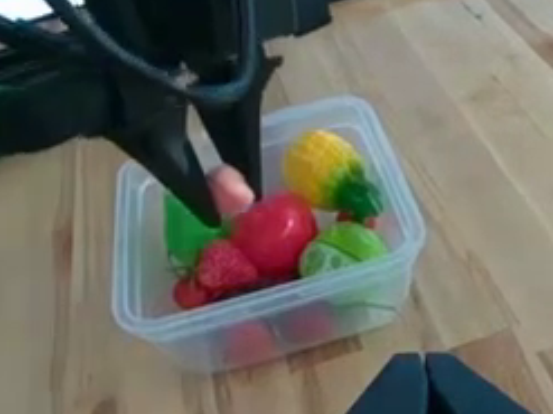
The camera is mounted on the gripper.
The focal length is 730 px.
Input: What's the depth of pixel 527,397 in this frame, in centimetres?
Output: Roughly 35.4 cm from the viewpoint.
Input: From where the camera is, is pixel 133,193 the more distant one compared to pixel 139,325?
Output: Yep
Input: How far off is pixel 448,151 from pixel 133,193, in centimetres?
Output: Roughly 22.3 cm.
Input: Depth of pixel 439,146 from the viewer, in centimetres?
Output: Estimated at 52.7 cm.
Input: Check: pixel 166,401 nearer than 20 cm to camera?
Output: Nope
